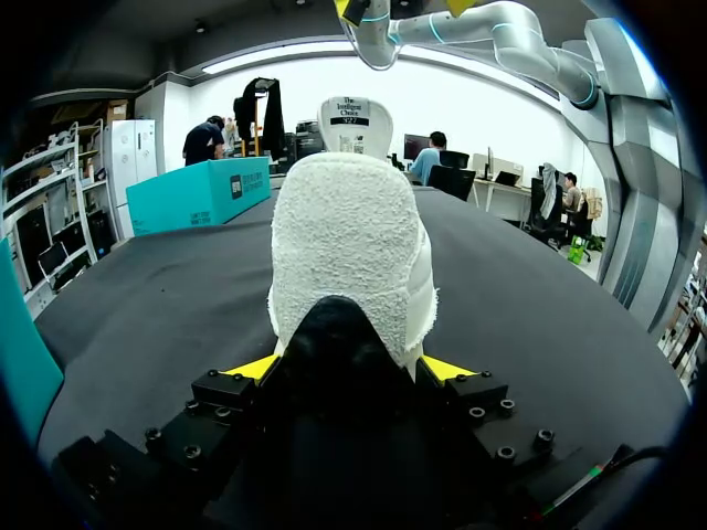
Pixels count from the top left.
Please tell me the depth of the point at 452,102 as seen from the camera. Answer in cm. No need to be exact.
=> 244
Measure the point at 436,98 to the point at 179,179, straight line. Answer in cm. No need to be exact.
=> 341
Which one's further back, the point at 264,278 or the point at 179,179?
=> point at 179,179
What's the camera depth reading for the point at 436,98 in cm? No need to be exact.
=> 244
